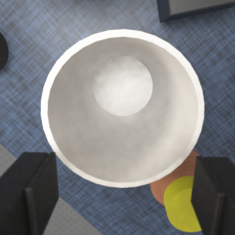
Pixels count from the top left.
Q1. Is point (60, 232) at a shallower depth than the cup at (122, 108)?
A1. No

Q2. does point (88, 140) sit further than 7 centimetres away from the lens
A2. Yes

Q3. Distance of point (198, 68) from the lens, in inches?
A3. 8.5

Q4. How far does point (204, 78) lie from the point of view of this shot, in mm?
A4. 217

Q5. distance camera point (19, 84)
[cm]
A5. 22.2

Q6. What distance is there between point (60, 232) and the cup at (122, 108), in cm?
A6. 132.3

